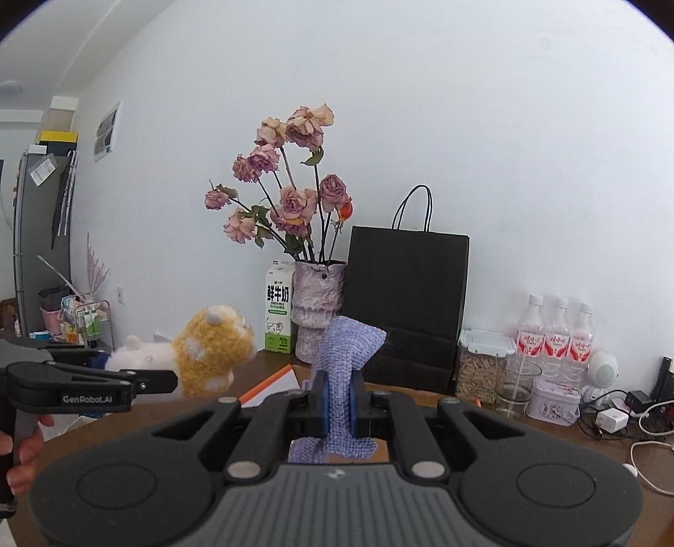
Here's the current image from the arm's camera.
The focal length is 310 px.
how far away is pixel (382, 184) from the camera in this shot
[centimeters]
I'd estimate 70.9 cm.
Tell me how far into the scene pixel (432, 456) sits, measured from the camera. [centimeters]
Maybe 6.0 cm.
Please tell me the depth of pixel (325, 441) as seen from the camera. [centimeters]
Estimated at 10.7 cm.
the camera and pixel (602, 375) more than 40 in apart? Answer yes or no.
no
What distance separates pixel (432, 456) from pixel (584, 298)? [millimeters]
Close to 701 mm.
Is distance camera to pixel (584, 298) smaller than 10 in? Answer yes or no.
no
